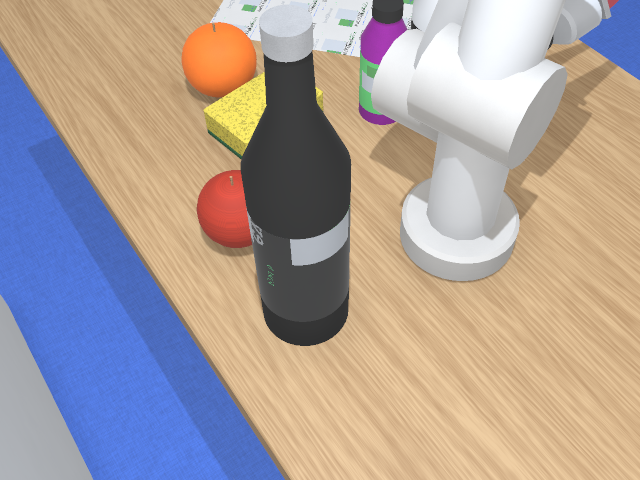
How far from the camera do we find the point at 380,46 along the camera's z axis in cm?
70.4

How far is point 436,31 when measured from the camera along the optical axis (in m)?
0.56

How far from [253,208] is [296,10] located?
14.2cm

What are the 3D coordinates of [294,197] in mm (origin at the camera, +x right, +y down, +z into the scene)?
(-17, -28, 467)

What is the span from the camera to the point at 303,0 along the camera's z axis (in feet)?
3.03

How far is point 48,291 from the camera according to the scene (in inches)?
56.30

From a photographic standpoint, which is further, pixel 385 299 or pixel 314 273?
pixel 385 299

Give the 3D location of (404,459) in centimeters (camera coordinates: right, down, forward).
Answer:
(6.5, 16.9, 55.5)

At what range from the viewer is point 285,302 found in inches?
22.30

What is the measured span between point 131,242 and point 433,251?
0.29 m

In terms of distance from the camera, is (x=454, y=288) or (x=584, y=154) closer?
(x=454, y=288)

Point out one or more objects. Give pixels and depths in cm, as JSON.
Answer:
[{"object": "bottle", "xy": [297, 191], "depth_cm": 46.5}]

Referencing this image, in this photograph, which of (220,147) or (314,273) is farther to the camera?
(220,147)

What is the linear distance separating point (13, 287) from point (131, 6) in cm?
74.7

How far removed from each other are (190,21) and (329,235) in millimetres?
508

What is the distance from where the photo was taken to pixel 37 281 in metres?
1.45

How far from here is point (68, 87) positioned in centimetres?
83.0

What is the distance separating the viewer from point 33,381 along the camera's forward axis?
1.11 metres
